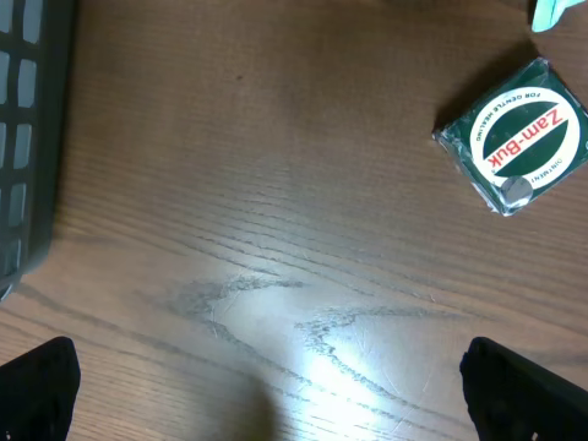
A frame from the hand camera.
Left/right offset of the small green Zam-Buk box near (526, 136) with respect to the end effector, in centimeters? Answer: 14 centimeters to the right
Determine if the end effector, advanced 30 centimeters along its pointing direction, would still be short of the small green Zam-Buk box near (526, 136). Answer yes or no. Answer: No
